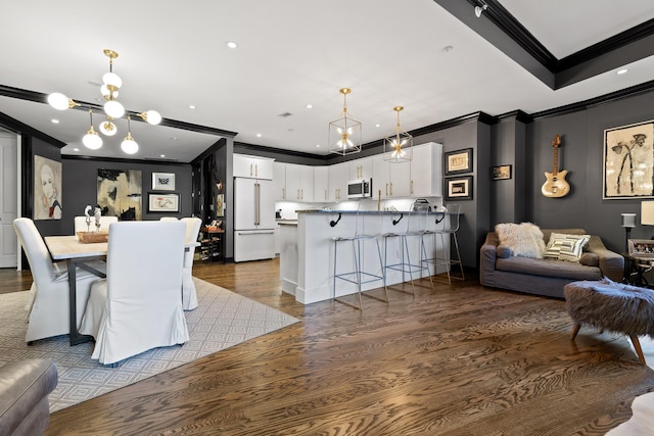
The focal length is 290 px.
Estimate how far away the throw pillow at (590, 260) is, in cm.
343.6
